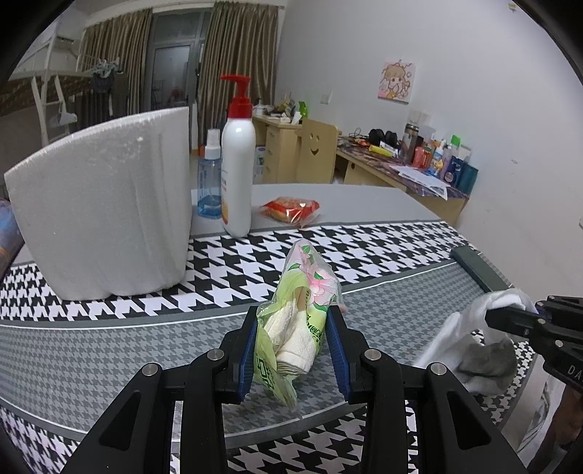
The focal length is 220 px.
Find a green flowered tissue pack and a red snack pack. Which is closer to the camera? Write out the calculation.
Green flowered tissue pack: pixel (302, 292), depth ≈ 10.8 cm
Red snack pack: pixel (292, 210), depth ≈ 31.8 cm
Compare the depths: 10.8 < 31.8
Answer: green flowered tissue pack
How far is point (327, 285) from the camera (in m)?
0.125
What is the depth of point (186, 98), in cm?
261.1
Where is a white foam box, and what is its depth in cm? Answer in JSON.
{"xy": [106, 204], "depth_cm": 11.8}
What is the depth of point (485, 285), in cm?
26.1
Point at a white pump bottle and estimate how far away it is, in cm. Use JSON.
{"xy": [239, 175], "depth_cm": 23.4}
